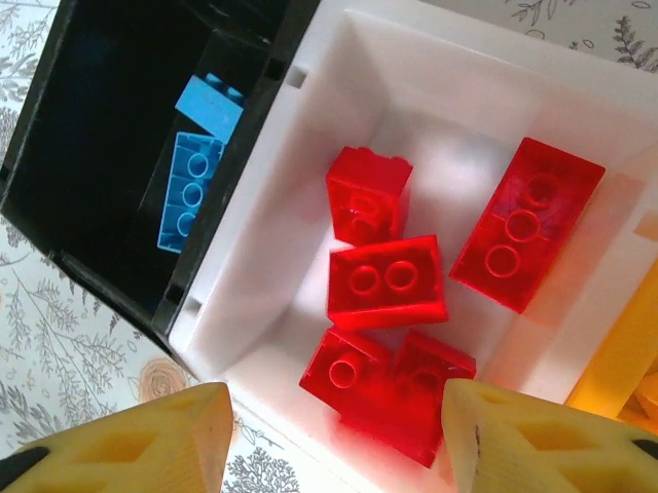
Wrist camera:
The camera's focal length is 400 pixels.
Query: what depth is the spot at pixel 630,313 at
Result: 0.10 meters
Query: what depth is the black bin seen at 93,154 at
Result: 0.21 meters
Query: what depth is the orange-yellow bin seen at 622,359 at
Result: 0.10 meters
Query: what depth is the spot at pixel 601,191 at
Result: 0.14 meters
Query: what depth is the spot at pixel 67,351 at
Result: 0.28 meters
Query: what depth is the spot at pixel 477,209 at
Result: 0.19 meters
